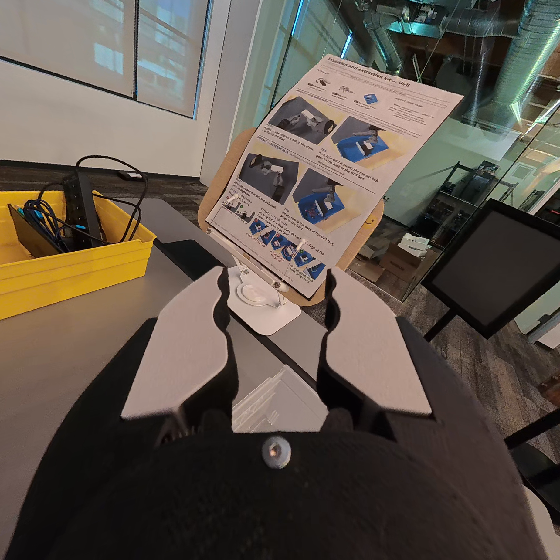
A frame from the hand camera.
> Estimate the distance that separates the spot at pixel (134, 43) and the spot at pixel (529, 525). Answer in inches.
approx 137.8 inches
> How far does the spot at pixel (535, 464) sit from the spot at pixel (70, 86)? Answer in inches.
Somewhere around 166.8 inches.
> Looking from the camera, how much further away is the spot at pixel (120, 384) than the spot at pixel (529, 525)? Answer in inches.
Around 1.0 inches, I think.
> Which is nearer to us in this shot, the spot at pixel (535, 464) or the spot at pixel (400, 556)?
The spot at pixel (400, 556), by the look of it.
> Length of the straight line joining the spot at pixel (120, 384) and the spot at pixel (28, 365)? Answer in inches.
It's about 15.4 inches.
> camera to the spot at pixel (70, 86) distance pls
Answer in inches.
Around 82.7 inches.
